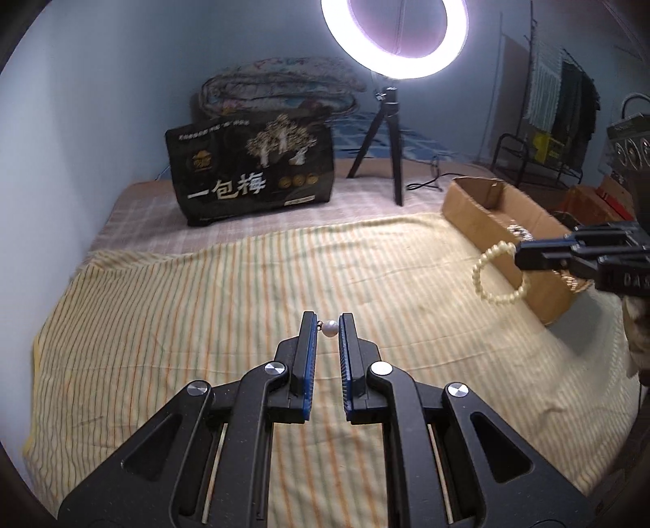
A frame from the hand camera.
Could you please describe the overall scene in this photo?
A gripper with two black jaws reaches over a surface covered with a pale striped cloth, holding a small round bead between its tips. Another dark gripper on the right holds a string of beads near an open box. Behind them are a dark printed bag, a lit ring light on a tripod and a rack with hanging fabrics.
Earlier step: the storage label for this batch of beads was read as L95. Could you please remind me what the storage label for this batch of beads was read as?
The storage label was read as L95.
Estimate how far from the lens the point at (330, 327) is. [mm] Answer in a sentence.
The depth of the point at (330, 327) is 128 millimetres.
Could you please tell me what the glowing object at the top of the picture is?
A ring light
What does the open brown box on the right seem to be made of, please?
It seems to be made of cardboard.
